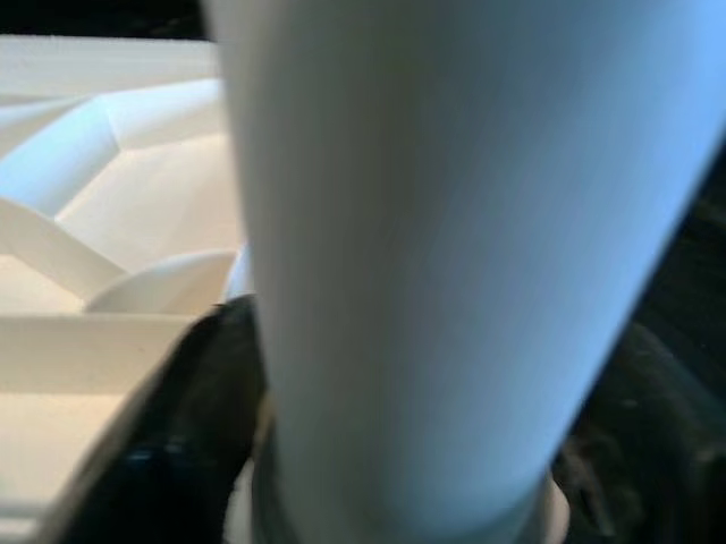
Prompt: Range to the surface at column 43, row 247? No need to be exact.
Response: 18 centimeters

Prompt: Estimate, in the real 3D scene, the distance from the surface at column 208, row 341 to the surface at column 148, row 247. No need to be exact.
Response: 14 centimeters

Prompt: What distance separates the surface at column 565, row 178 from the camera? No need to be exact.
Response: 5 centimeters

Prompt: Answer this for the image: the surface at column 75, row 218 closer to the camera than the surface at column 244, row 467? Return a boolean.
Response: false

